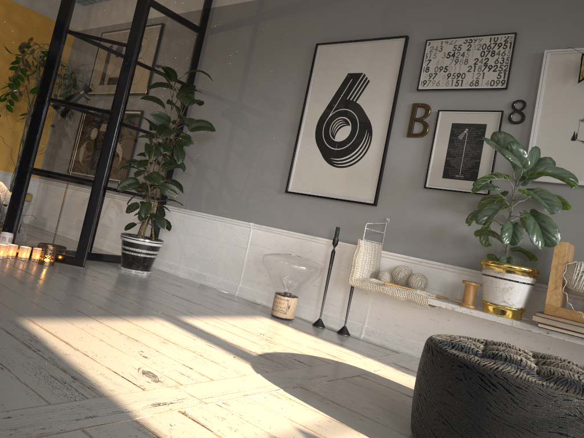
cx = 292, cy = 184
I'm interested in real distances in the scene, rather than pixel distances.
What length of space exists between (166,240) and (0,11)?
144 inches

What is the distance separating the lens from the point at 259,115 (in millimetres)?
4364

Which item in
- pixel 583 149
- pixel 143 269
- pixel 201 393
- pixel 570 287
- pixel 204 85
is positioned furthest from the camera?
pixel 204 85

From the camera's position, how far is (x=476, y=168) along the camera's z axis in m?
3.10

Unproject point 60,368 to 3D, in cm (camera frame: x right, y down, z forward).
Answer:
(-77, 61, 168)

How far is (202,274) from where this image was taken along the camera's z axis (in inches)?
173

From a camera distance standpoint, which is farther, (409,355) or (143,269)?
(143,269)

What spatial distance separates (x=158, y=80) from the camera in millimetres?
4695

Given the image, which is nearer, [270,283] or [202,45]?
[270,283]

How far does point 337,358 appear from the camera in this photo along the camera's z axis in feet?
8.66

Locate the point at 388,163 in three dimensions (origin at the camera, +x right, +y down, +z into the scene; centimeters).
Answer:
(67, -14, 351)

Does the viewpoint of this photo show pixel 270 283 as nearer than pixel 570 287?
No

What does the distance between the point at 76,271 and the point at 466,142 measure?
9.35 ft

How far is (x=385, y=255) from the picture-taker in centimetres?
336

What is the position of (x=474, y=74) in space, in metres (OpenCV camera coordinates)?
(1.17, -0.70, 3.23)

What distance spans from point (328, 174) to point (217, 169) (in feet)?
4.06

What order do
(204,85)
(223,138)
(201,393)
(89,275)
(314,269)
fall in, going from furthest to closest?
1. (204,85)
2. (223,138)
3. (89,275)
4. (314,269)
5. (201,393)

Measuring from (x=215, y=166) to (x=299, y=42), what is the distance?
1.33 m

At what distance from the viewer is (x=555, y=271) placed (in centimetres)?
252

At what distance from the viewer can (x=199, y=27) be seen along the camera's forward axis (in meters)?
4.99

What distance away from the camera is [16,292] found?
103 inches

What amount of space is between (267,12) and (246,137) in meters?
1.17

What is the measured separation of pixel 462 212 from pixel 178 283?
7.55 feet
